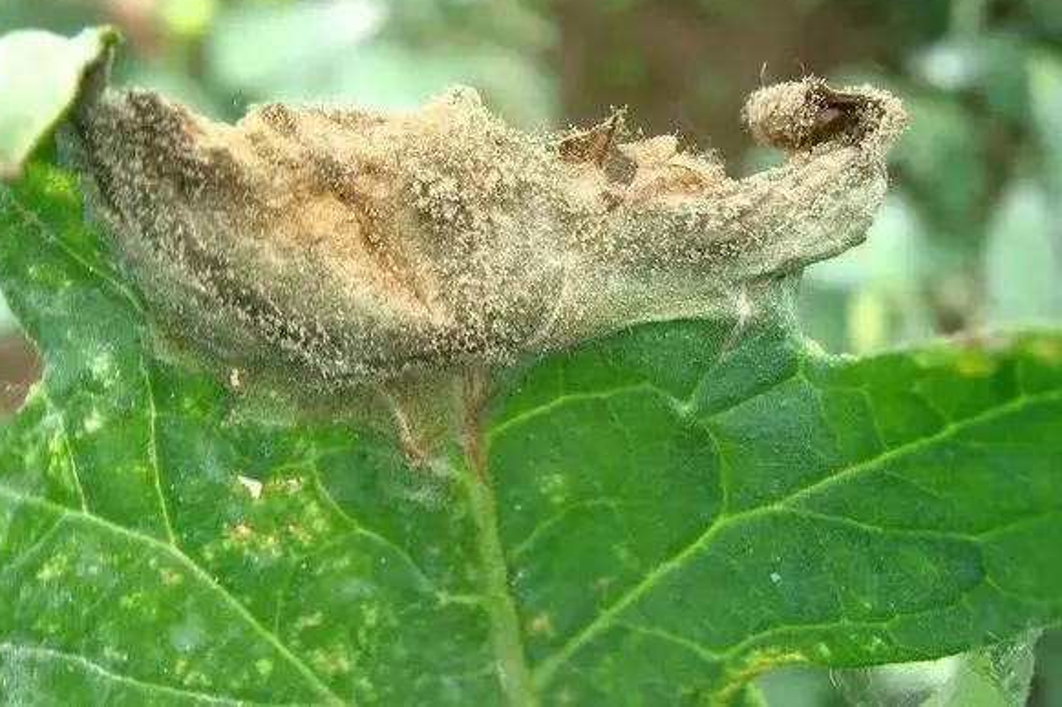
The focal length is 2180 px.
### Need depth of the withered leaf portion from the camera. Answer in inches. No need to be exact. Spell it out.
Five inches.

